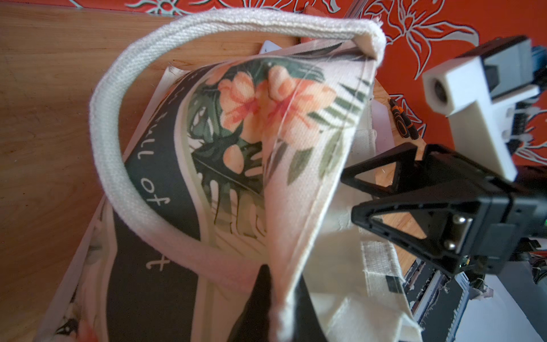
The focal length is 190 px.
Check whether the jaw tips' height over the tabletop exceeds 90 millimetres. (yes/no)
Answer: yes
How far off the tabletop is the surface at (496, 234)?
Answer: 238 millimetres
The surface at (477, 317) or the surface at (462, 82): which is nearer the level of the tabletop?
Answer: the surface at (477, 317)
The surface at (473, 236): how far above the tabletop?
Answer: 230 millimetres
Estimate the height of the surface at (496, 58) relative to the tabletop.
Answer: 290 millimetres
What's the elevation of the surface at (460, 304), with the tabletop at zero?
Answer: 0 millimetres
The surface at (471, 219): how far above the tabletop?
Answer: 236 millimetres
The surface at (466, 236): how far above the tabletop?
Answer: 227 millimetres
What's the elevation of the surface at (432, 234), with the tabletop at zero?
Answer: 206 millimetres
